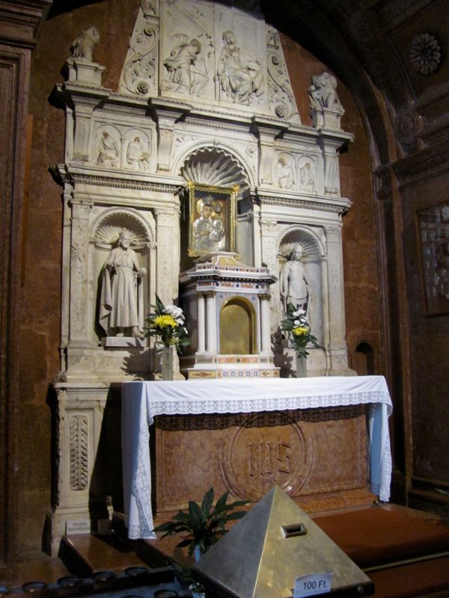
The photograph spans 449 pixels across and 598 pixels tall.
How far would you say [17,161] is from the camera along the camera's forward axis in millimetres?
4535

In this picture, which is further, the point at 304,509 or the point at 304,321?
the point at 304,321

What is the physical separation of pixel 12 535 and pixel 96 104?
4772 millimetres

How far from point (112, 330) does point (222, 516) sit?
3.56 metres

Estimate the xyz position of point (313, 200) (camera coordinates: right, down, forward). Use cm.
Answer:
(117, -129, 812)

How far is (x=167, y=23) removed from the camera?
7668mm

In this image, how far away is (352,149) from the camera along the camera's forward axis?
8680 millimetres

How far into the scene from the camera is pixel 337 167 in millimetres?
8430

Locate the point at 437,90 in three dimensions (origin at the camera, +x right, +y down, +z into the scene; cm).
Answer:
(263, -258, 767)

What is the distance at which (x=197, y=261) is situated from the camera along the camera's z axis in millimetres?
7312

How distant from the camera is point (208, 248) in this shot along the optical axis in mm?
7566

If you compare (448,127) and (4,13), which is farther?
(448,127)

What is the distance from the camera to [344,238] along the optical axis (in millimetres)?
8453

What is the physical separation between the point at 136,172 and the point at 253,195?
1535 mm

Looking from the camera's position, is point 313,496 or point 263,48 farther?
point 263,48

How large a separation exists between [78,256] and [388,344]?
421 centimetres

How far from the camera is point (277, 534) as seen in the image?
2.06 meters

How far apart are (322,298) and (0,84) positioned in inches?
193

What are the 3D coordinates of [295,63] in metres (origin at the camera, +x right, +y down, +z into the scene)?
(0.96, -3.21, 8.45)

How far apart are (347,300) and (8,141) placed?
16.8ft

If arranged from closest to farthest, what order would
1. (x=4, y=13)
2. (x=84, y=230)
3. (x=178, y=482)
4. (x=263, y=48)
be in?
(x=4, y=13) < (x=178, y=482) < (x=84, y=230) < (x=263, y=48)

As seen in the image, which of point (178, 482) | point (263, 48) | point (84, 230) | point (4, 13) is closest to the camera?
point (4, 13)

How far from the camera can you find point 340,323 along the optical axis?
26.7 feet
